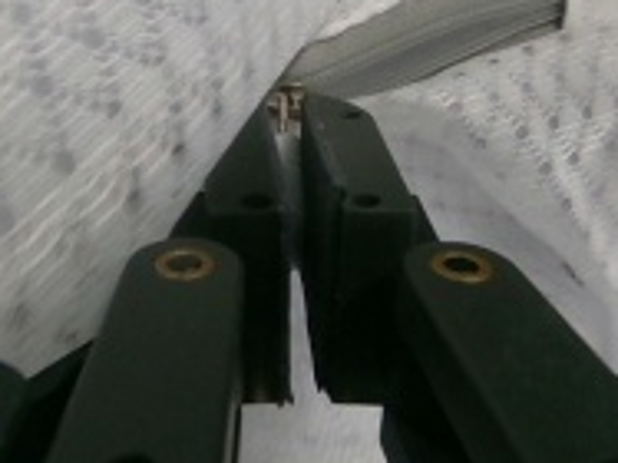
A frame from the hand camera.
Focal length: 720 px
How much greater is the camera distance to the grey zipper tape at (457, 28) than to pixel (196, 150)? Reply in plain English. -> Along the optical axis, the grey zipper tape at (457, 28) is offset behind pixel (196, 150) by 39 mm.
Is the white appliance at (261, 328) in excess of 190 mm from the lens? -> There isn't a white appliance in this view.
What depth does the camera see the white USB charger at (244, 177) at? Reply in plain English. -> I don't see any white USB charger in this image.
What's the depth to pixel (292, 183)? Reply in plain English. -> The estimated depth of pixel (292, 183) from the camera is 106 mm.
